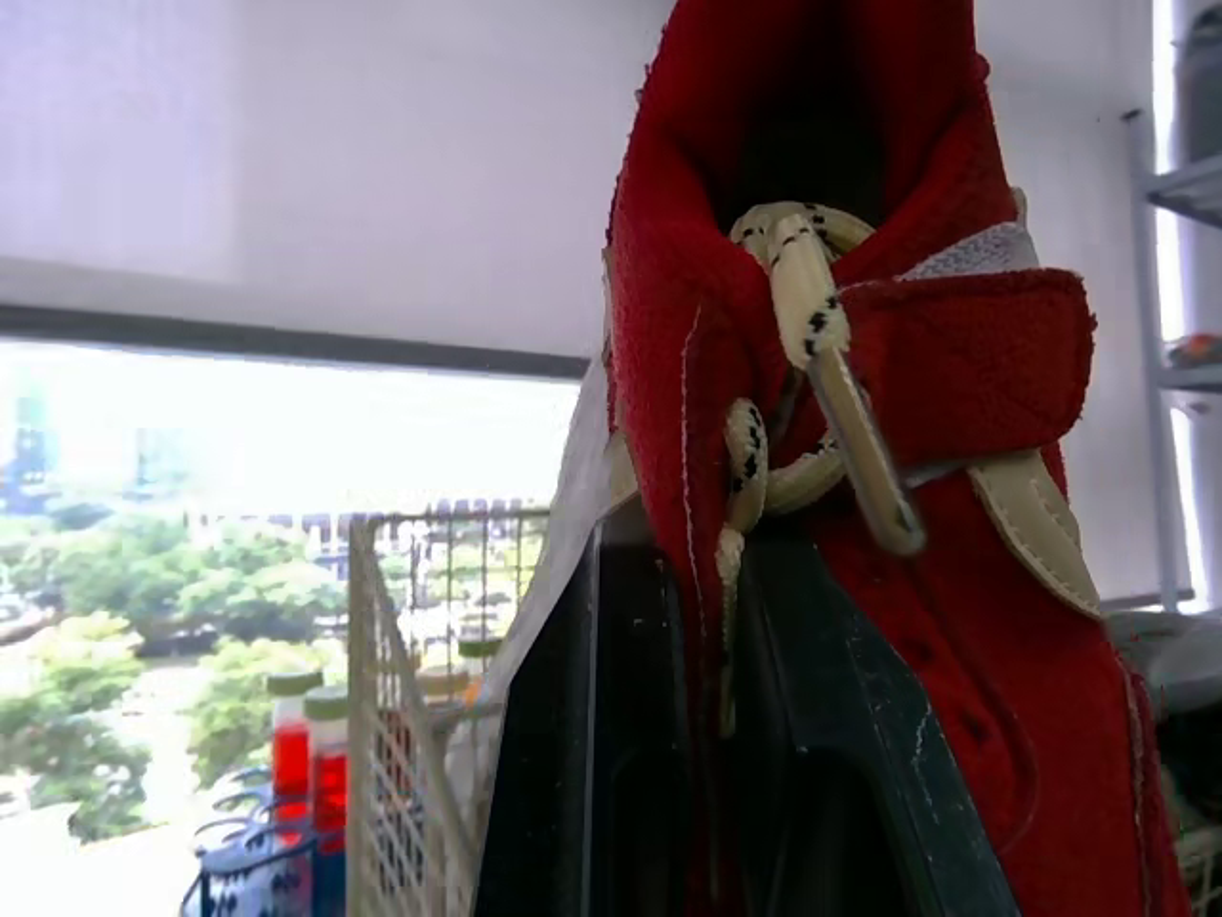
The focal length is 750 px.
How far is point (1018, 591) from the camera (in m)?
0.087
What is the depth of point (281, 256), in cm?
85.0
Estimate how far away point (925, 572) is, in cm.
8.4
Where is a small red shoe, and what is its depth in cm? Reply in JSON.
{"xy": [842, 106], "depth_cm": 9.7}
